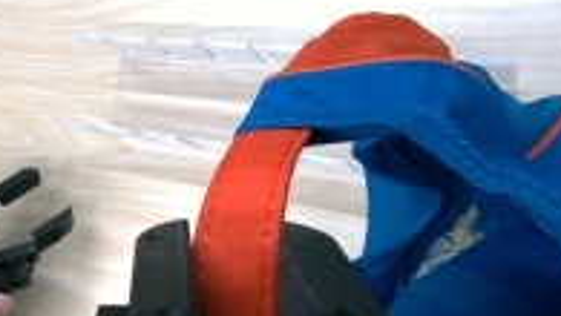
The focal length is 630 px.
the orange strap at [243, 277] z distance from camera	4.0 in
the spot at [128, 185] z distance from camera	19.8 in
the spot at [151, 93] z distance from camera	19.7 in
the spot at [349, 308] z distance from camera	3.1 in
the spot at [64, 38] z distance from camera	21.2 in
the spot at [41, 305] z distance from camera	20.5 in
